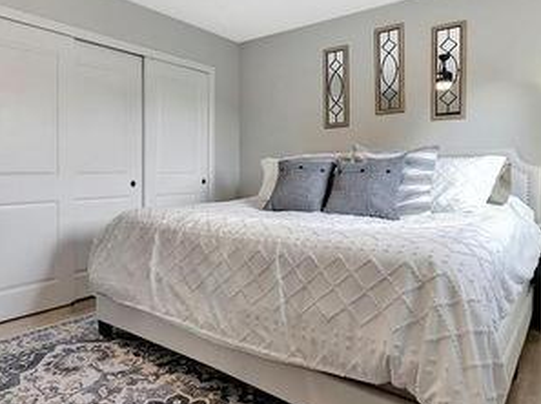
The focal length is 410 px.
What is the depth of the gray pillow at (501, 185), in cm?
252.7
